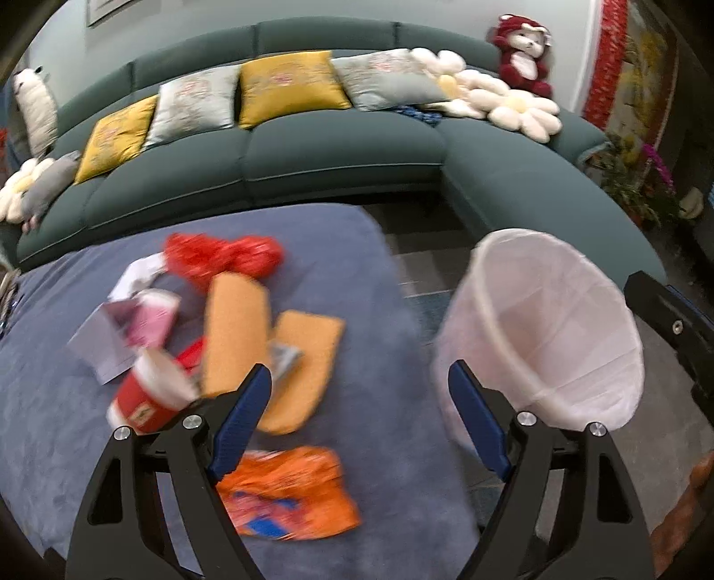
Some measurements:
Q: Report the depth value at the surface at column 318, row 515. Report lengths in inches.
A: The surface at column 318, row 515 sits about 6.4 in away.
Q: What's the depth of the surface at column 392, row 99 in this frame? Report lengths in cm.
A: Approximately 89.9 cm.
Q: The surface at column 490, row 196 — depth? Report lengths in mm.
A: It's about 660 mm away.
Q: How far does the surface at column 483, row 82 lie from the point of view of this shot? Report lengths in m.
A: Its depth is about 1.001 m.
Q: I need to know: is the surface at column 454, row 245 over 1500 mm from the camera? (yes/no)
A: no
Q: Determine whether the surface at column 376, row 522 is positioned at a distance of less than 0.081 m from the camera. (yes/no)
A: no
